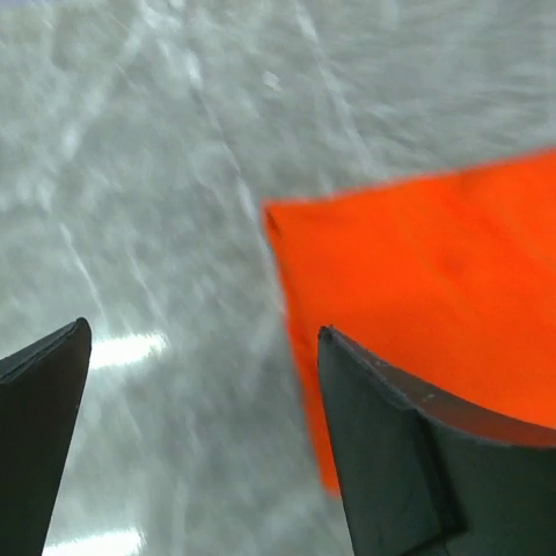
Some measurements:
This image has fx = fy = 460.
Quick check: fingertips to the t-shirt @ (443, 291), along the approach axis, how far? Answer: 4.7 inches
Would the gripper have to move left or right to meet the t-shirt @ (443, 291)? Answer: right
